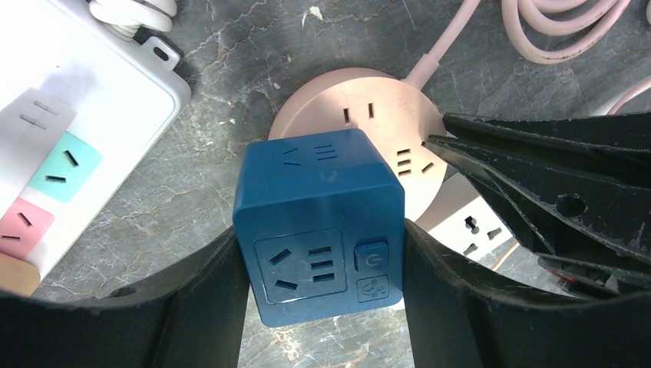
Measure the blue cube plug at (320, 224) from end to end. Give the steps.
Physical size: about 7.7 cm
Edges: (306, 136), (336, 315)
Size in pixels = sqrt((336 - 306)^2 + (315 - 136)^2) = 181 px
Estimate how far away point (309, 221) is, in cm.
11.3
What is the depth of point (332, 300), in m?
0.129
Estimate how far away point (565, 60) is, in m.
0.206
